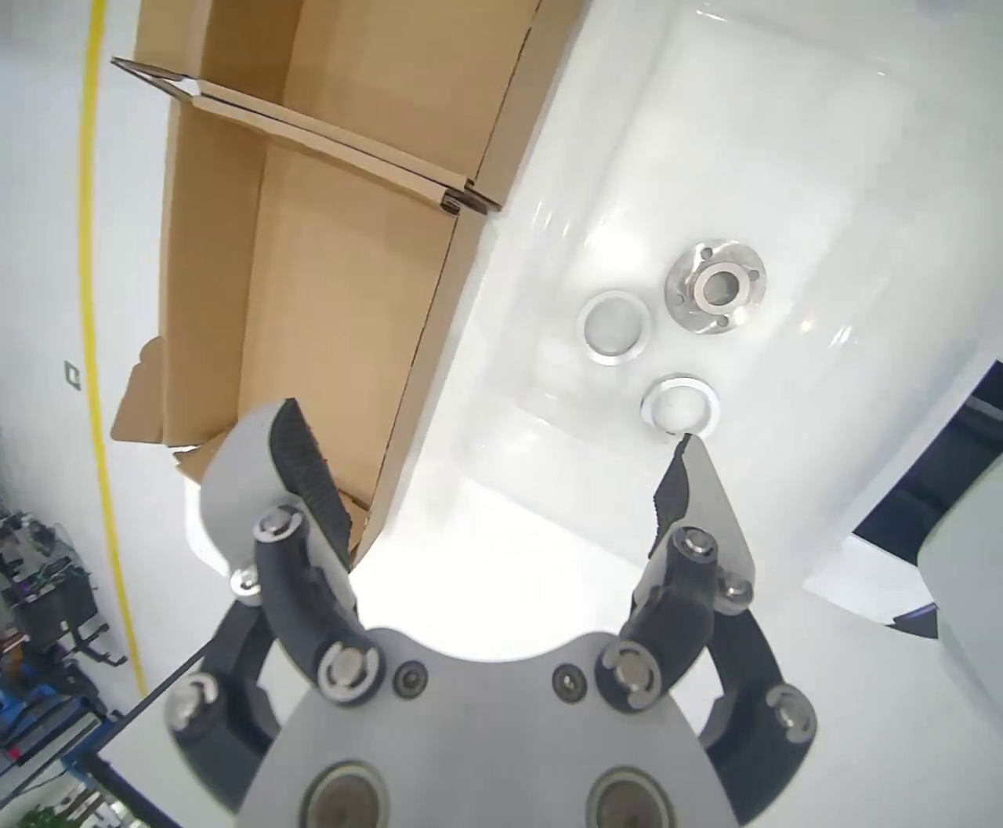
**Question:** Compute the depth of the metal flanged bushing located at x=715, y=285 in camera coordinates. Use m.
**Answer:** 0.217

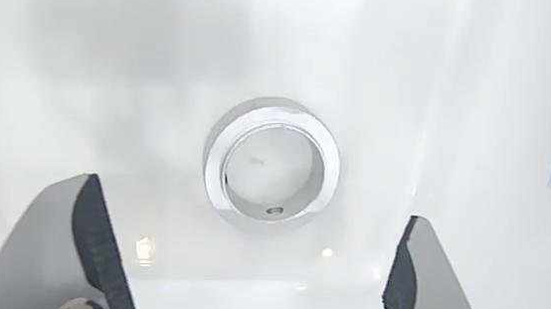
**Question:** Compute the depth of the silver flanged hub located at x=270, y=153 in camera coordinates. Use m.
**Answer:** 0.178

